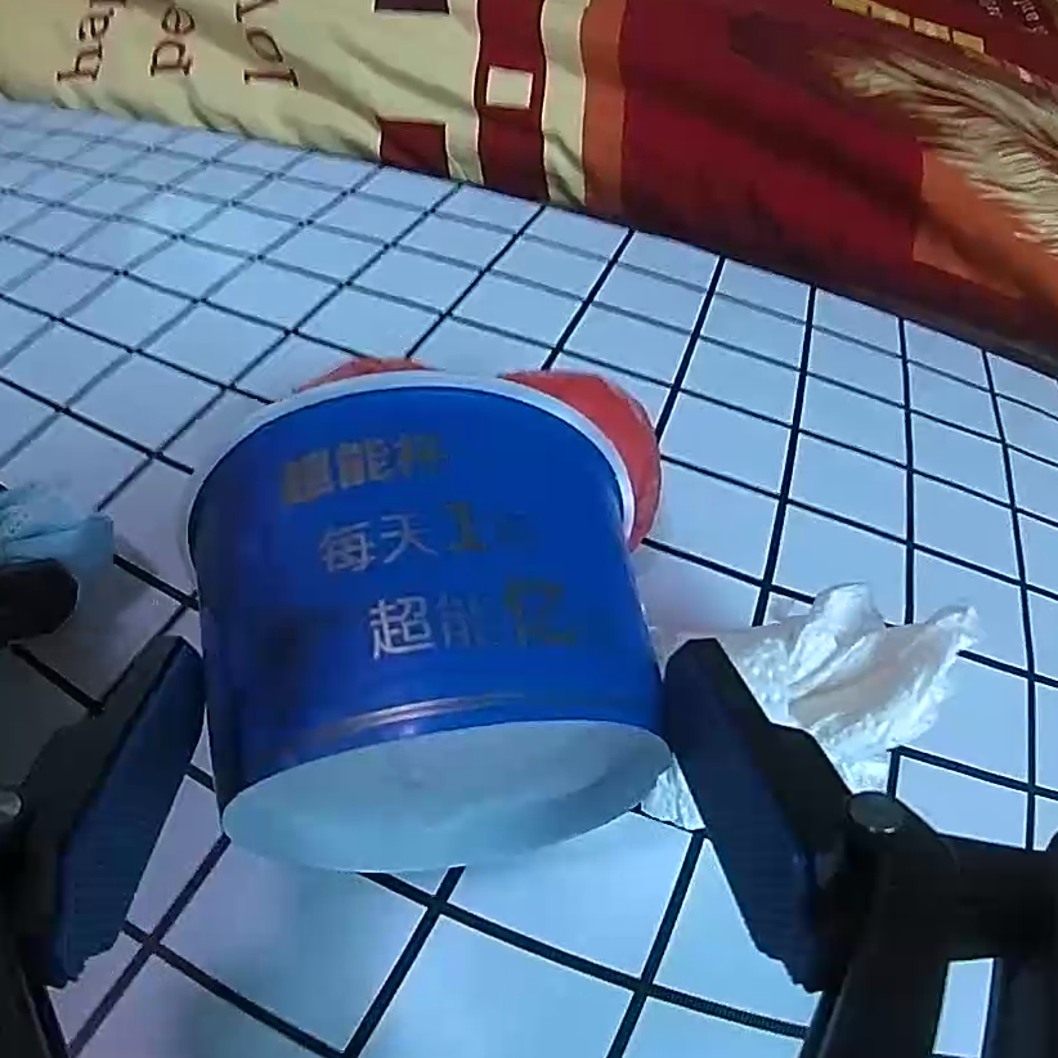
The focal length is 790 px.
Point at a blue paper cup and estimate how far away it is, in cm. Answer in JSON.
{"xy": [424, 573], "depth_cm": 10.0}
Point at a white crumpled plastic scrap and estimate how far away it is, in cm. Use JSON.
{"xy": [848, 663], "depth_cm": 13.6}
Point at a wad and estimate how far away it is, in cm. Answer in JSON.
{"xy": [25, 521], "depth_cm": 17.3}
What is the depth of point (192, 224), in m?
0.354
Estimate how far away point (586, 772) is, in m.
0.107
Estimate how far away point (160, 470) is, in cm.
23.3
